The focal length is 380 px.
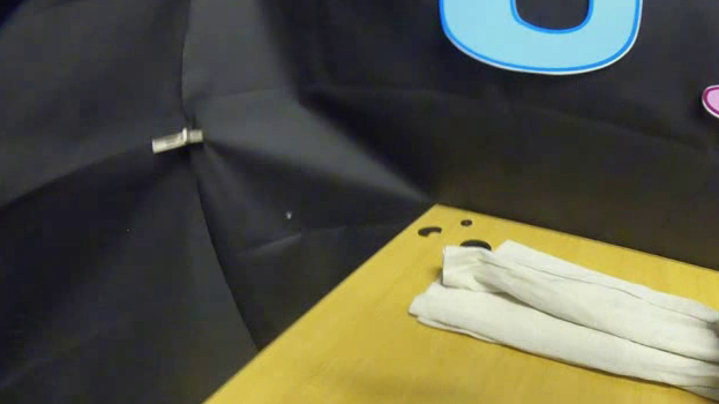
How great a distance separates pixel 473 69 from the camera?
52.9cm

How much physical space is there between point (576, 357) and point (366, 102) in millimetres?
590

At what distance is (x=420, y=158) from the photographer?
701 millimetres

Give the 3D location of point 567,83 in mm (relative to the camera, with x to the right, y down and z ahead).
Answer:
(282, -212, 456)

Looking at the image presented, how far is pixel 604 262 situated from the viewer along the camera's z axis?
0.525 m

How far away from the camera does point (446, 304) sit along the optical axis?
479 mm

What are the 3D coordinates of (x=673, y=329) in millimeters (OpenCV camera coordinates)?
(426, 188, 343)

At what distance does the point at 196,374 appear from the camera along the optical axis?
70.6cm

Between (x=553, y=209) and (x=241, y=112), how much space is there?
2.092 ft

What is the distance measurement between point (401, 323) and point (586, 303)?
0.267 metres

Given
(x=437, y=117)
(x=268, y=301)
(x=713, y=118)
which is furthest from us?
(x=268, y=301)

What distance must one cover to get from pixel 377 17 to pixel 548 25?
0.275 m

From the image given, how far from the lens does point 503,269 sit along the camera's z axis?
47.7 cm

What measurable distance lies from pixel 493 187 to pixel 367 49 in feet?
1.212

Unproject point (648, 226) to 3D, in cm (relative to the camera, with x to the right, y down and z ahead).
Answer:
(49.0, 2.9, 49.5)

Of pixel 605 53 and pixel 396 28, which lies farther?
pixel 396 28

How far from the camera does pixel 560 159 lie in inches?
21.13

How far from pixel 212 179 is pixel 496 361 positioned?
2.119 ft

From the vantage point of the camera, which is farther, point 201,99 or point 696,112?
point 201,99

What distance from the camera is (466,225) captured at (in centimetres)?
68.9

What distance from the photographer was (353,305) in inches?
19.93

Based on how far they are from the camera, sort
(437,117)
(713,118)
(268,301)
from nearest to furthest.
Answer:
1. (713,118)
2. (437,117)
3. (268,301)

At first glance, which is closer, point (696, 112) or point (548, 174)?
point (696, 112)
